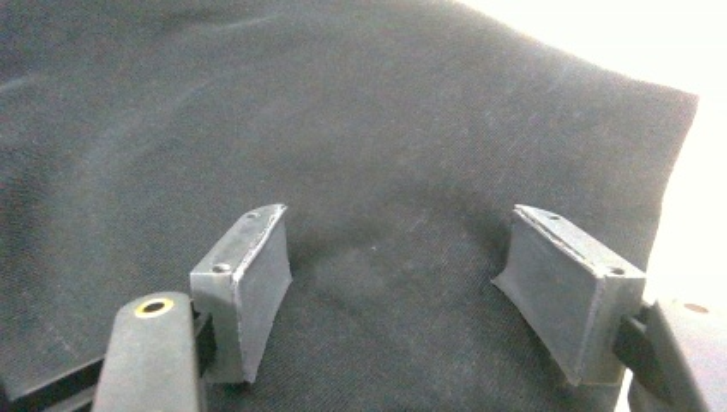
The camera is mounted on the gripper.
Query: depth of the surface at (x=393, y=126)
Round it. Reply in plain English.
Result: The surface at (x=393, y=126) sits about 18 centimeters away.
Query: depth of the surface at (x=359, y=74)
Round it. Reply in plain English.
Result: The surface at (x=359, y=74) sits about 20 centimeters away.
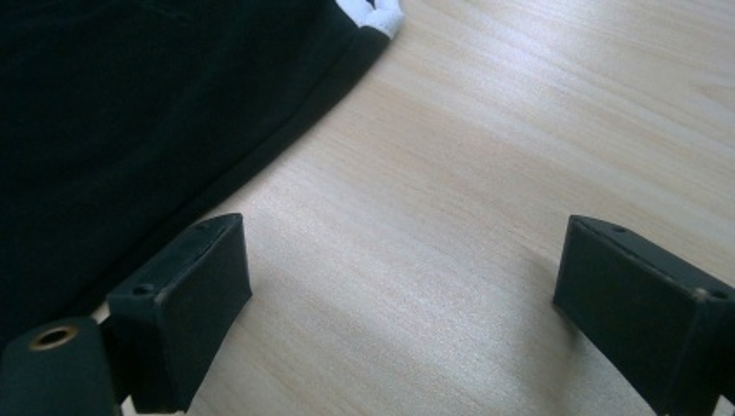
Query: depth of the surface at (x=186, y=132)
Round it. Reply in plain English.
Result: The surface at (x=186, y=132) sits about 13 centimeters away.
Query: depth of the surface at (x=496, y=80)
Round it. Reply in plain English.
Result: The surface at (x=496, y=80) sits about 15 centimeters away.
